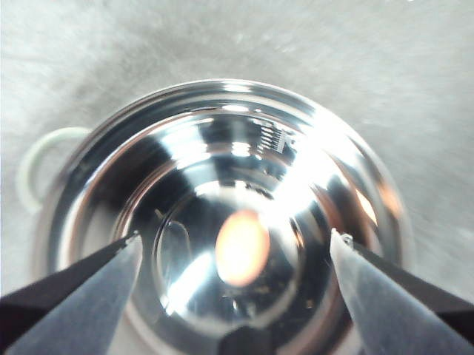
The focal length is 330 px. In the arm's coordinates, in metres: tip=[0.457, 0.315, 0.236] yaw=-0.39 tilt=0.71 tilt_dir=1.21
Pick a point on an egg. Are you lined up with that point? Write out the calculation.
Egg: at (242, 248)
Spot straight below the gripper: (243, 267)
Offset right in the picture: about -0.002 m
Offset up in the picture: about 0.014 m
Picture right, in the arm's axes = (cos(yaw), sin(yaw)) = (cos(-0.39), sin(-0.39)) = (0.925, -0.380)
Picture up, in the arm's axes = (-sin(yaw), cos(yaw)) = (0.380, 0.925)
Move = offset right * picture right + offset up * picture up = -0.002 * (0.925, -0.380) + 0.014 * (0.380, 0.925) = (0.003, 0.014) m
New position = tip + move = (0.457, 0.315) + (0.003, 0.014) = (0.460, 0.329) m
Length of the move = sqrt(0.003^2 + 0.014^2) = 0.014 m
Lined up (within 0.02 m)? 0.014 < 0.02, so yes
